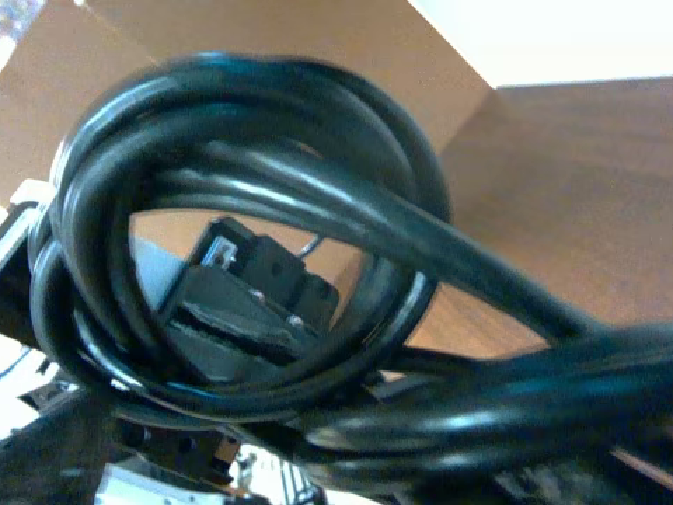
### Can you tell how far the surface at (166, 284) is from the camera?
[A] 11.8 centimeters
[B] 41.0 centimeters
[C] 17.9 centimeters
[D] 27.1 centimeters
C

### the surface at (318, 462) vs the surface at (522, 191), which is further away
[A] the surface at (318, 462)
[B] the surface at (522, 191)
B

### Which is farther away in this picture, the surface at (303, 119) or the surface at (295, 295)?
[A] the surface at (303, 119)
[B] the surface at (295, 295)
B

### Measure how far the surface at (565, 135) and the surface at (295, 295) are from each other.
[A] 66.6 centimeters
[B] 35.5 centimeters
A

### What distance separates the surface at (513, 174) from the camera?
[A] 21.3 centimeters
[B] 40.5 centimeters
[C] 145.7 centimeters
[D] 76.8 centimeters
D

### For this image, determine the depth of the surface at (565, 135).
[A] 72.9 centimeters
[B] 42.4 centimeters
A

